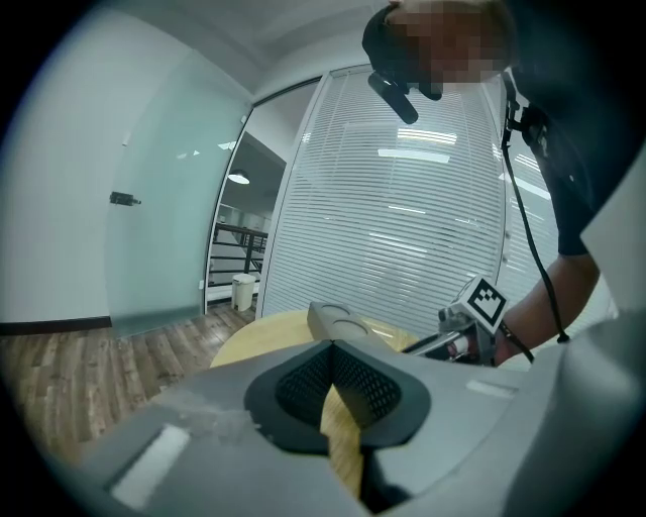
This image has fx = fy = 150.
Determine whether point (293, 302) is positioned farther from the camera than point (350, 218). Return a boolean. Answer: true
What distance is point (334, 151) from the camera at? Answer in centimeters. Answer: approx. 74.0 cm
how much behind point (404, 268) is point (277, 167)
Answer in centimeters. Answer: approx. 168.6 cm
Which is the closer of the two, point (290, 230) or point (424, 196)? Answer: point (424, 196)
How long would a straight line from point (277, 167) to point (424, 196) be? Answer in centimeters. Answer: approx. 250.6 cm
